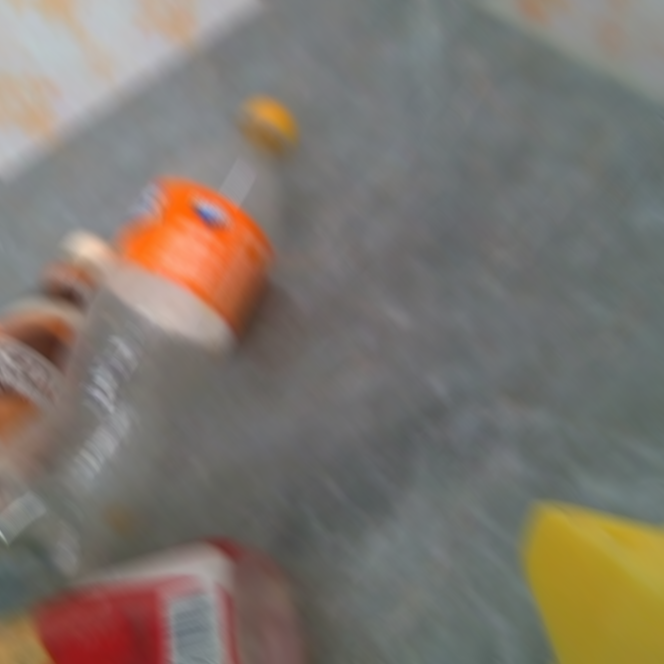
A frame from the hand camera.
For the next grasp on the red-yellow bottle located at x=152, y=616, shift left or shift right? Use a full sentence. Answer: The lateral correction needed for the red-yellow bottle located at x=152, y=616 is to the left.
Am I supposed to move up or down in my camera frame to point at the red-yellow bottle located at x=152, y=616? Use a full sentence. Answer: Per the wrist feed, pointing the jaws at the red-yellow bottle located at x=152, y=616 needs a move down.
